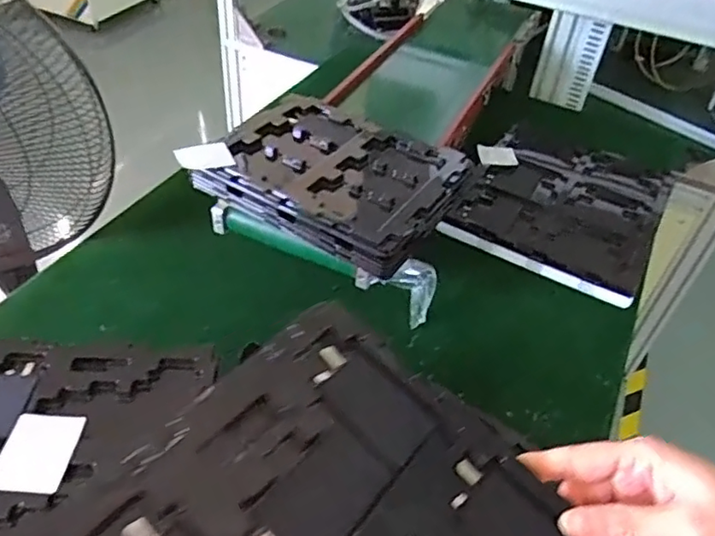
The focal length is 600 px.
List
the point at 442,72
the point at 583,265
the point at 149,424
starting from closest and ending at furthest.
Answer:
the point at 149,424 < the point at 583,265 < the point at 442,72

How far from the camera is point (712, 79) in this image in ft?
6.600

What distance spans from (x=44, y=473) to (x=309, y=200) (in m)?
0.380

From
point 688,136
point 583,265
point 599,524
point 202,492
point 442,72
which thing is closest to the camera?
point 202,492

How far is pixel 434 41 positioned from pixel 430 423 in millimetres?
1643

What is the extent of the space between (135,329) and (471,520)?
21.47 inches

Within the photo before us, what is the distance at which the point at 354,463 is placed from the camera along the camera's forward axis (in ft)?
0.982

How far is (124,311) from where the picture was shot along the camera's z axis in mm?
744

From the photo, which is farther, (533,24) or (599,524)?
(533,24)

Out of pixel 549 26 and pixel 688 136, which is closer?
pixel 549 26

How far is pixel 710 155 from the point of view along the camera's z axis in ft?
4.981

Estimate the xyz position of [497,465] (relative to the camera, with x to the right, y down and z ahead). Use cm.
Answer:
(7.3, 10.2, 31.2)

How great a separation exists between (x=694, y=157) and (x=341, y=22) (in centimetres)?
101.7

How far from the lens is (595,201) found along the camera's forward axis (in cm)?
102.4

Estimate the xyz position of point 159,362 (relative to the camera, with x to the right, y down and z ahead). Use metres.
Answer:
(-0.174, 0.083, 0.528)

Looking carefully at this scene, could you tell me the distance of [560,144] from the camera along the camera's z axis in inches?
57.44

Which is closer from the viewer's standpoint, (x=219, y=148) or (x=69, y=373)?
(x=69, y=373)

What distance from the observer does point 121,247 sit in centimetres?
81.5

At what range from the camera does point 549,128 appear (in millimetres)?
1459

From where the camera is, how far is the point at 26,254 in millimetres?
1006

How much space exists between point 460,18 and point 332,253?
51.13 inches

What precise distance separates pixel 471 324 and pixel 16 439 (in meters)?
0.586

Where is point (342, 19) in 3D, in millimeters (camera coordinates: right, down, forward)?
(-42, -716, 1733)
